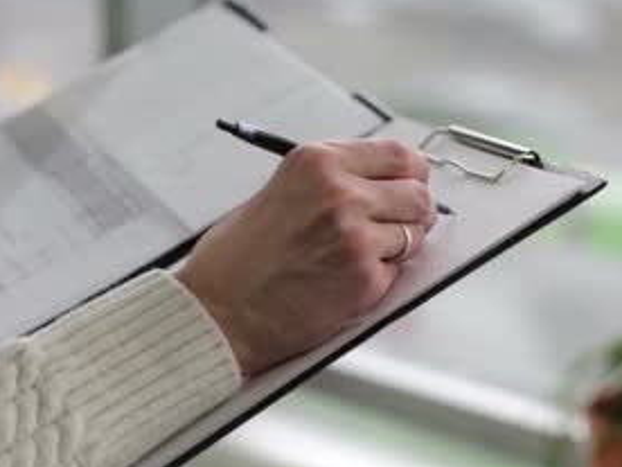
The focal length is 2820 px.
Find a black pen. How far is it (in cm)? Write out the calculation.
Position in the image: (273, 143)
Opposite edges: (215, 120), (454, 213)
Apparent size = sqrt((454 - 215)^2 + (213 - 120)^2) = 256 px
Actual size ≈ 11.4 cm
Depth = focal length * actual size / apparent size = 2820 * 11.4 / 256 = 125.6 cm
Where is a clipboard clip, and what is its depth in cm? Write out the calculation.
Position in the image: (478, 145)
Opposite edges: (420, 143), (541, 161)
Apparent size = sqrt((541 - 420)^2 + (161 - 143)^2) = 122 px
Actual size ≈ 5.4 cm
Depth = focal length * actual size / apparent size = 2820 * 5.4 / 122 = 124.8 cm
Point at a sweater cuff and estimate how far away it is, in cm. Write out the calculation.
Position in the image: (138, 366)
Opposite edges: (73, 407), (215, 321)
Apparent size = sqrt((215 - 73)^2 + (407 - 321)^2) = 166 px
Actual size ≈ 6.7 cm
Depth = focal length * actual size / apparent size = 2820 * 6.7 / 166 = 113.8 cm
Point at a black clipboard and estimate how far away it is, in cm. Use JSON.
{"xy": [357, 339], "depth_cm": 114.3}
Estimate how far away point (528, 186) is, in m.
1.197
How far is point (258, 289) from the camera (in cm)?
115.2
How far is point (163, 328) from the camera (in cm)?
114.6
